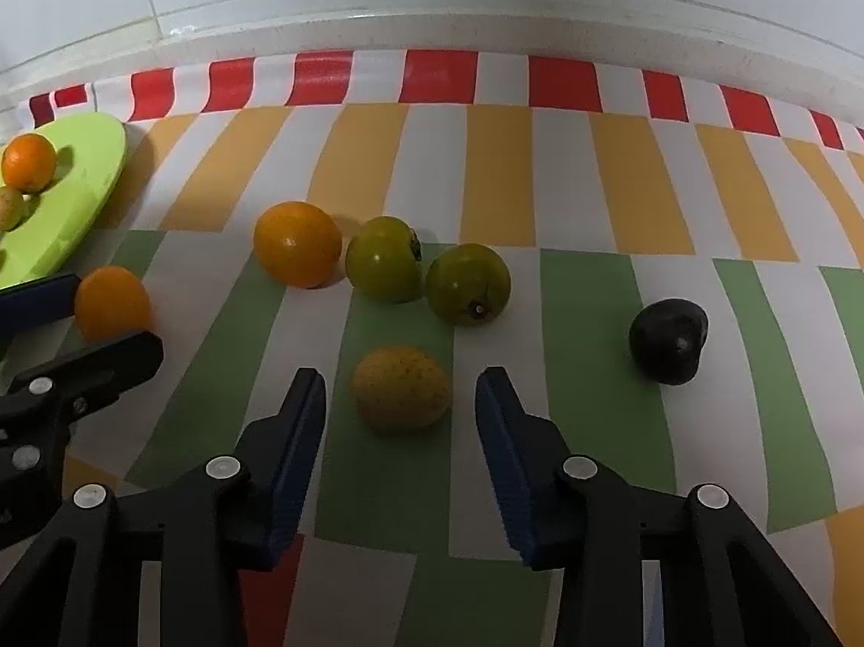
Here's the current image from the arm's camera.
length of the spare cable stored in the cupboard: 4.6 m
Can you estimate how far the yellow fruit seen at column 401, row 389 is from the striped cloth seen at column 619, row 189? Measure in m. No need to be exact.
It's about 0.14 meters.
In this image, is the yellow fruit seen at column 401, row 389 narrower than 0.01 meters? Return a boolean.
false
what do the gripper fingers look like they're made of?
they look like black plastic with dark blue ridged pads on the inside.
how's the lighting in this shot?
pretty dim, a bit soft
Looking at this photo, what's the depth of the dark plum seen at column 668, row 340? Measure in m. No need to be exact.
Approximately 0.12 meters.
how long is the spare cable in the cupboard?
4.6 m
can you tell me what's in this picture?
a robot gripper is reaching toward small round fruits on a colorful striped surface, with another gripper and a green plate at the left.
